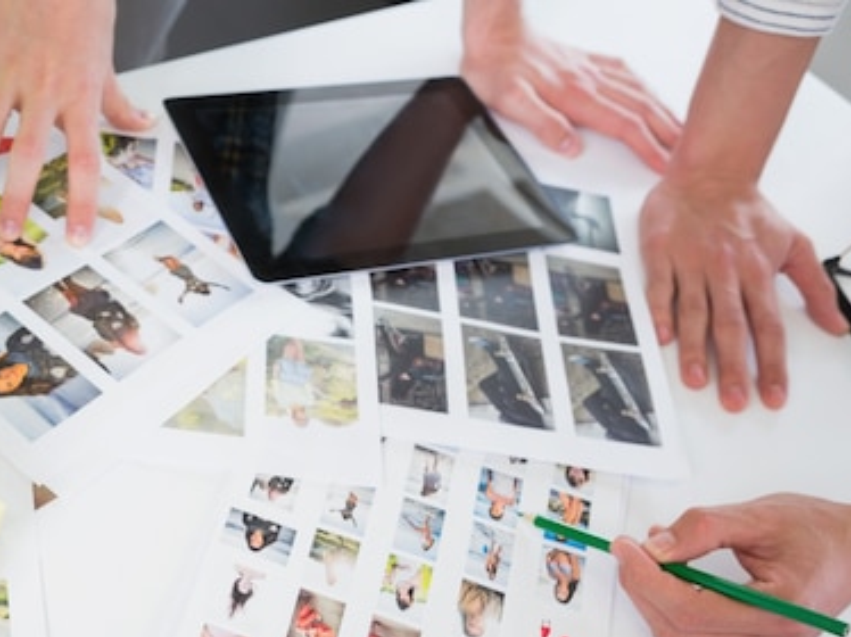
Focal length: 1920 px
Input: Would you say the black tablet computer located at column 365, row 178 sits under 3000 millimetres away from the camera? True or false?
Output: True.
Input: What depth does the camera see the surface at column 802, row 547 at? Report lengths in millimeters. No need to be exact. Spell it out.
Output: One thousand ninety millimetres.
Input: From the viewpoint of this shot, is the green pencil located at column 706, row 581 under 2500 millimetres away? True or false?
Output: True.
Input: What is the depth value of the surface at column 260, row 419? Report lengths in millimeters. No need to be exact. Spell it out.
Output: One thousand one hundred thirty-eight millimetres.
